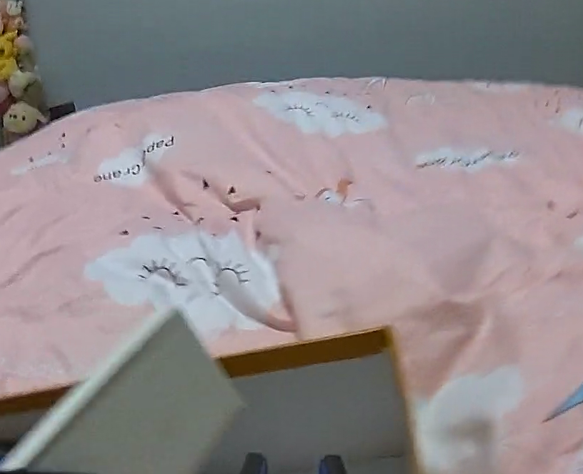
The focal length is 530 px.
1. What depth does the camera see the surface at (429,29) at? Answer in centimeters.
~200.3 centimeters.
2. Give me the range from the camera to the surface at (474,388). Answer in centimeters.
~32.7 centimeters.
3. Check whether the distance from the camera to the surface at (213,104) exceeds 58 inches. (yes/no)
No.
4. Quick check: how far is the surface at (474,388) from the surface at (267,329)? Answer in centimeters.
~22.3 centimeters.
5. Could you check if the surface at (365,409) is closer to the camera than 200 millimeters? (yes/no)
No.
